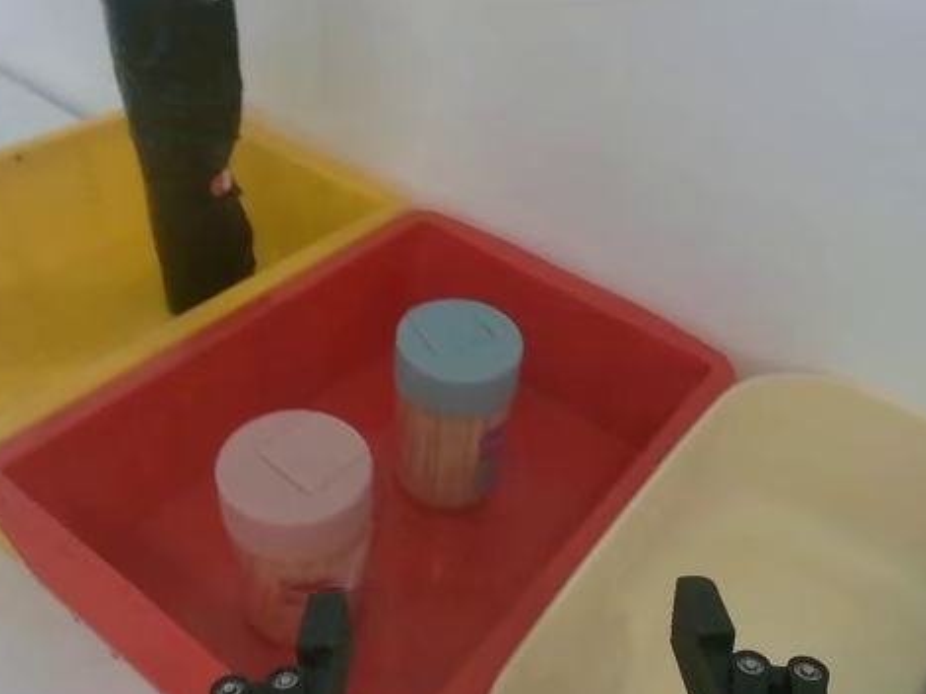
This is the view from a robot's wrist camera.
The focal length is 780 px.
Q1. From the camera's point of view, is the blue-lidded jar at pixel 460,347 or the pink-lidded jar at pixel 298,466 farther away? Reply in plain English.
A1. My answer is the blue-lidded jar.

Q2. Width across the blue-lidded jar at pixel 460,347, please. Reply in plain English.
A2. Approximately 4.4 centimeters.

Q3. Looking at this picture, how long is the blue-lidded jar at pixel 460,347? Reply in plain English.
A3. About 8.9 centimeters, I think.

